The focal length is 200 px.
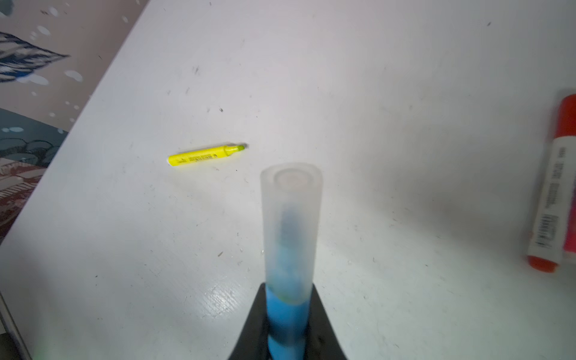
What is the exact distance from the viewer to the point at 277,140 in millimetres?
266

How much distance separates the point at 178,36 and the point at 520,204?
20.81 inches

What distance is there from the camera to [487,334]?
0.17m

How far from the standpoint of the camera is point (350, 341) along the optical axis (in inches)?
7.58

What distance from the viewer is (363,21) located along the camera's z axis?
0.881 ft

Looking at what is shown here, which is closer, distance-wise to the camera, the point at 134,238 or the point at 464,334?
the point at 464,334

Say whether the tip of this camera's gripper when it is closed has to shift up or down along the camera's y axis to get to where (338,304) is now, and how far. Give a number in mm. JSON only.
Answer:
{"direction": "down", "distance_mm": 69}

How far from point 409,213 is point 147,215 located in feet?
1.13

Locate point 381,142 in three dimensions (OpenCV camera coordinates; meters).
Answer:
(0.105, -0.036, 0.226)

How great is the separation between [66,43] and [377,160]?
2.042ft

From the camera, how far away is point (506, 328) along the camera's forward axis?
0.16 metres

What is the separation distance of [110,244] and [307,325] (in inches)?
14.57

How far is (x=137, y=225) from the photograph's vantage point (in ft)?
0.99

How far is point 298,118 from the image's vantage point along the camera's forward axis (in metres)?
0.26

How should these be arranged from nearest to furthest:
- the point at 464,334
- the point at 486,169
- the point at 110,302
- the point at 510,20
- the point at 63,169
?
the point at 464,334
the point at 486,169
the point at 510,20
the point at 110,302
the point at 63,169

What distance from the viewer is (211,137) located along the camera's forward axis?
299 mm

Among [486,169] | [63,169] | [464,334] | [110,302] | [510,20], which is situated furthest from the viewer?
[63,169]

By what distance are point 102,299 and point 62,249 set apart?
132 millimetres

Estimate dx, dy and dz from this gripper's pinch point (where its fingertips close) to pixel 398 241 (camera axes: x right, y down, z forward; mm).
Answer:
(111, 10, 105)

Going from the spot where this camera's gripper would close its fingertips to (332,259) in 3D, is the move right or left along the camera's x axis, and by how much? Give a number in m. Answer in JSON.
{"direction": "right", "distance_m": 0.049}

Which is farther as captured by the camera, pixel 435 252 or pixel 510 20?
pixel 510 20

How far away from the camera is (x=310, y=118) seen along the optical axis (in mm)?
258

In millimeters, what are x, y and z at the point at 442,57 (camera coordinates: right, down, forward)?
(175, -126, 228)

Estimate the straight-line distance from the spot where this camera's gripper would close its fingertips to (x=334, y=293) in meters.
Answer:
0.14

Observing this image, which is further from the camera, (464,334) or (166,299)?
(166,299)

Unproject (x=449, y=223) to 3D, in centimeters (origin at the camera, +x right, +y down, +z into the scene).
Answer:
(15.4, 4.1, 19.1)

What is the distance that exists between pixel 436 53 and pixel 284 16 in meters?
0.22
